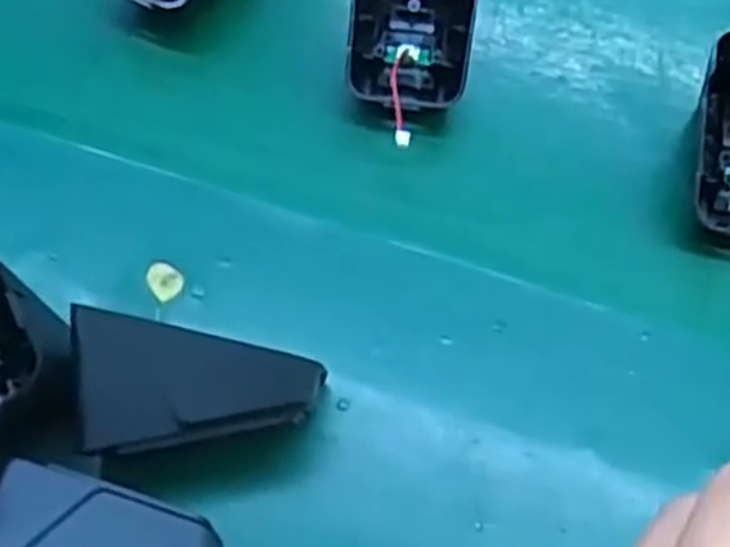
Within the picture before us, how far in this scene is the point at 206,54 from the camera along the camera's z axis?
363 mm

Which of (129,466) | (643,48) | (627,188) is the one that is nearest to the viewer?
(129,466)

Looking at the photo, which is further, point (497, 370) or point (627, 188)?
point (627, 188)

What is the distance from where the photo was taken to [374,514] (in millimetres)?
268

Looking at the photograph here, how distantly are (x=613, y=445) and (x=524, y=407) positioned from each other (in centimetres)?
2.8

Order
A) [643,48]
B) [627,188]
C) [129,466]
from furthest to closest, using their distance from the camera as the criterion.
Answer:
1. [643,48]
2. [627,188]
3. [129,466]

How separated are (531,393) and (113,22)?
218 millimetres

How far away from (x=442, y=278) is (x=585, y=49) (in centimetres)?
11.9

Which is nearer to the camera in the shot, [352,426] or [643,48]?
[352,426]

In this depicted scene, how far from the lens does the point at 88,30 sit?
367 millimetres

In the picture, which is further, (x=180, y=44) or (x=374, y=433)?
(x=180, y=44)

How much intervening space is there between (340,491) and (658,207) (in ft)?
0.491

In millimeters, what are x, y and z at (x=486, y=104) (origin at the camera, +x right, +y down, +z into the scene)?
(45, -63, 348)

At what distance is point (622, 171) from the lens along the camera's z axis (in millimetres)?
333

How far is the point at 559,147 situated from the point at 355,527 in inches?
6.16

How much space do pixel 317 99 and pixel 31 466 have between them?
0.171m

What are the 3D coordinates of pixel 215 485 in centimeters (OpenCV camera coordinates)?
(-4.2, 6.0, 26.9)

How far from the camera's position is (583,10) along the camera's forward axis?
374mm

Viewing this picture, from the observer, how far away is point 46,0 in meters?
0.371

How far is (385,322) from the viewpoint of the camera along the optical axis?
0.299m

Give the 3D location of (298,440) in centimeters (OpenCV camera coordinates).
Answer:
(-2.0, 4.9, 27.7)

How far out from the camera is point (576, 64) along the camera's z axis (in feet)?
1.174

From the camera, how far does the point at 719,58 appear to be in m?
0.314
